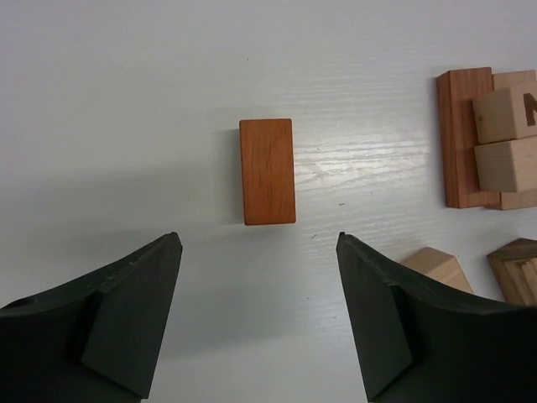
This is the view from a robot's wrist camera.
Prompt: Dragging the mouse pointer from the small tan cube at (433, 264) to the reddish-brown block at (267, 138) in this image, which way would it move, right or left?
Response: left

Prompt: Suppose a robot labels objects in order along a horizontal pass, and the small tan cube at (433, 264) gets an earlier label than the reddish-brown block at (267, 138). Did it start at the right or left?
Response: right

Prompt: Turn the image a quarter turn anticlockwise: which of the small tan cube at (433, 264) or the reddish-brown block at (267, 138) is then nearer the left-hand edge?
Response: the reddish-brown block

